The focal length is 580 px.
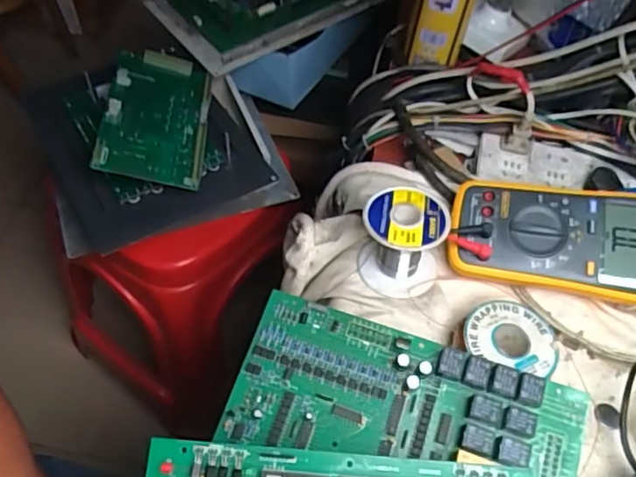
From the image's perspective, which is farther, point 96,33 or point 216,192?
point 96,33

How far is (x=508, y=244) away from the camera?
1.513 feet

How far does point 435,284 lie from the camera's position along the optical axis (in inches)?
18.50

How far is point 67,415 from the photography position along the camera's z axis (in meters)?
1.077

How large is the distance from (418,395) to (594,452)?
0.442ft

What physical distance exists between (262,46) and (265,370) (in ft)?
1.741

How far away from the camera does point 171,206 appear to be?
688mm

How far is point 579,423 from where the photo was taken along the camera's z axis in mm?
376

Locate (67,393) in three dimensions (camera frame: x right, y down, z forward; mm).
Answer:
(-472, 292, 1088)

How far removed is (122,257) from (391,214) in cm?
42.2

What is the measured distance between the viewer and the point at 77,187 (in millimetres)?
692

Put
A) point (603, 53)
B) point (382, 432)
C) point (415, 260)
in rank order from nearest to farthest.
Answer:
1. point (382, 432)
2. point (415, 260)
3. point (603, 53)

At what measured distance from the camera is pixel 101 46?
1571mm

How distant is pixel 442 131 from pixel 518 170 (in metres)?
0.086

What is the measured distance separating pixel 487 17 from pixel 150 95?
0.415 m

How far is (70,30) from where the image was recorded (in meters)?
1.546

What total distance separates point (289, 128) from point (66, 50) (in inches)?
37.45

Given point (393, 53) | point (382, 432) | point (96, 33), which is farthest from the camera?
point (96, 33)

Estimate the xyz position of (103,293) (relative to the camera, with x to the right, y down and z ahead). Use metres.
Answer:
(-0.426, 0.109, 1.145)

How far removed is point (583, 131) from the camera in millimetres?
556

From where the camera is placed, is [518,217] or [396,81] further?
[396,81]

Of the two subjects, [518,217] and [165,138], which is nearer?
[518,217]

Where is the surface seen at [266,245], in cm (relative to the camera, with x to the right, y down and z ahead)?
(-7.2, 1.0, 80.1)
